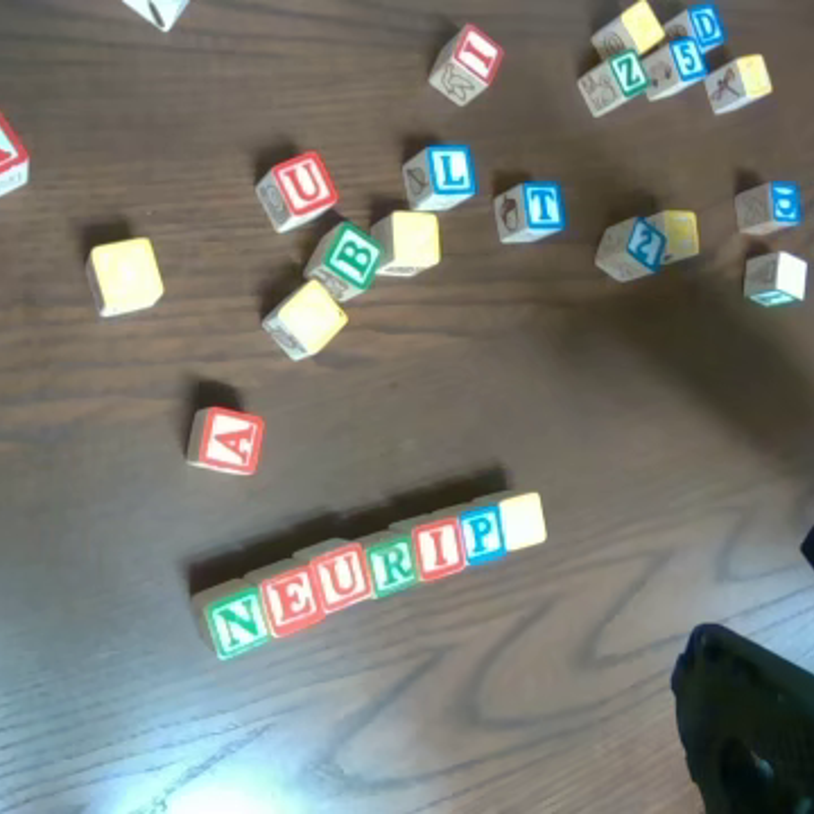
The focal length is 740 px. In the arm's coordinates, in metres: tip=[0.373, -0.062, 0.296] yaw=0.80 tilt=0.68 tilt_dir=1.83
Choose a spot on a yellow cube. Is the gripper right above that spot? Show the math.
Yellow cube: at (123, 274)
Going straight down, the gripper lands at: (80, 537)
Offset right in the picture ≈ 0.012 m
Offset up in the picture ≈ 0.130 m
Picture right, in the arm's axes = (cos(yaw), sin(yaw)) = (cos(0.80), sin(0.80)) = (0.697, 0.717)
Picture up, in the arm's axes = (-sin(yaw), cos(yaw)) = (-0.717, 0.697)
Move = offset right · picture right + offset up · picture up = 0.012 · (0.697, 0.717) + 0.130 · (-0.717, 0.697) = (-0.085, 0.099) m
Target = tip + move = (0.373, -0.062) + (-0.085, 0.099) = (0.288, 0.037) m
Distance to move = √((-0.085)² + 0.099²) = 0.130 m
Lined up (within 0.02 m)? 0.130 ≥ 0.02, so no
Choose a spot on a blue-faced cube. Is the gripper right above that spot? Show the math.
Blue-faced cube: at (439, 179)
Going straight down, the gripper lands at: (80, 537)
Offset right in the picture ≈ 0.193 m
Offset up in the picture ≈ 0.209 m
Picture right, in the arm's axes = (cos(yaw), sin(yaw)) = (cos(0.80), sin(0.80)) = (0.697, 0.717)
Picture up, in the arm's axes = (-sin(yaw), cos(yaw)) = (-0.717, 0.697)
Move = offset right · picture right + offset up · picture up = 0.193 · (0.697, 0.717) + 0.209 · (-0.717, 0.697) = (-0.015, 0.284) m
Target = tip + move = (0.373, -0.062) + (-0.015, 0.284) = (0.358, 0.222) m
Distance to move = √((-0.015)² + 0.284²) = 0.284 m
Lined up (within 0.02 m)? 0.284 ≥ 0.02, so no
